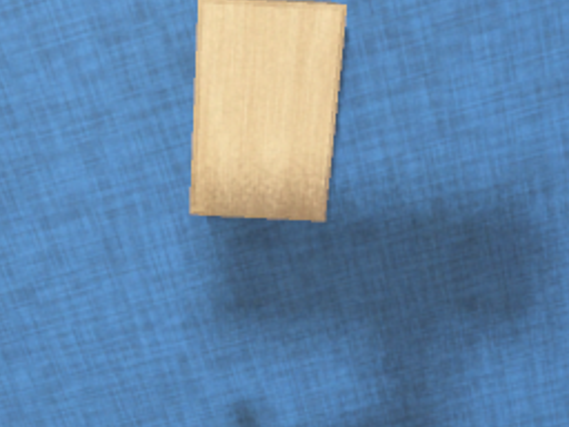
| farther from lens, the spot at column 314, row 256 or the spot at column 203, row 14 | The spot at column 314, row 256 |
| farther from lens, the block near column 265, row 105 or the spot at column 12, row 183 | The spot at column 12, row 183 |
| farther from lens, the spot at column 301, row 116 or the spot at column 492, row 181 | The spot at column 492, row 181 |
| range to the spot at column 276, row 127 | 20.1 centimetres |
| the spot at column 12, row 105 depth value | 22.7 centimetres |
| the spot at column 276, row 127 to the block near column 265, row 105 dist | 0.7 centimetres |
